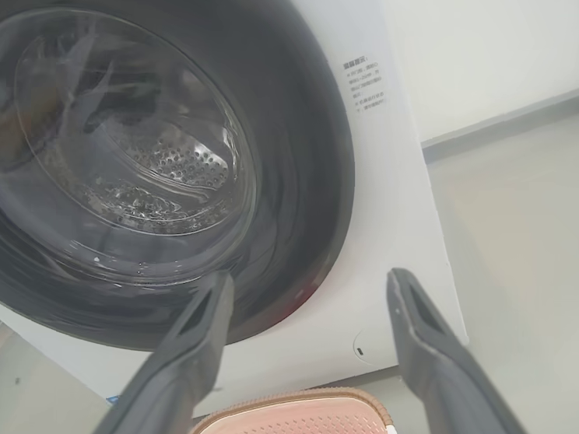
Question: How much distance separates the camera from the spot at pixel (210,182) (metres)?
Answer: 0.456 m

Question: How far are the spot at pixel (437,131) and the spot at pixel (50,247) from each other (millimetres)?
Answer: 927 mm

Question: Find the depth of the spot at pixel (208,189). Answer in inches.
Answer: 18.1 in

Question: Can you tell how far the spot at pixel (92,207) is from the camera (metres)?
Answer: 0.464 m

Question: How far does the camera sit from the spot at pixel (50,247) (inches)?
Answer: 18.4 in

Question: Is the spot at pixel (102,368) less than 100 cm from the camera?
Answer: yes

